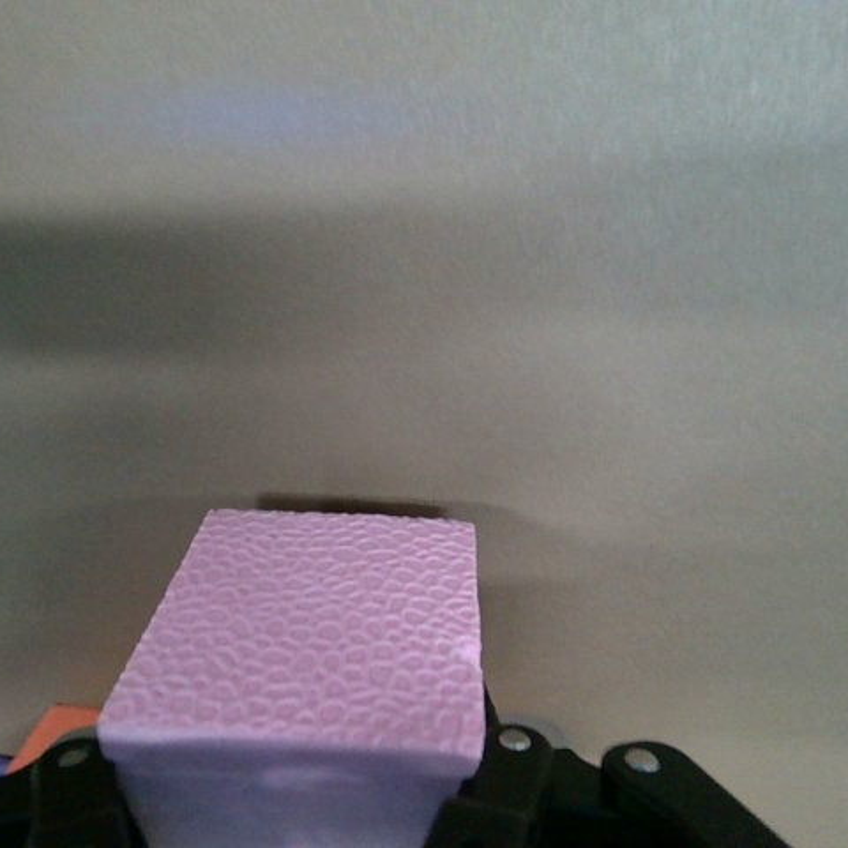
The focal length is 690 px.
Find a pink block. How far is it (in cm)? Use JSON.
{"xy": [294, 705], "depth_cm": 10.6}
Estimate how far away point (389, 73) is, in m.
0.131
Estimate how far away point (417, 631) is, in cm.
12.0
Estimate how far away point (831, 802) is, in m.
0.180
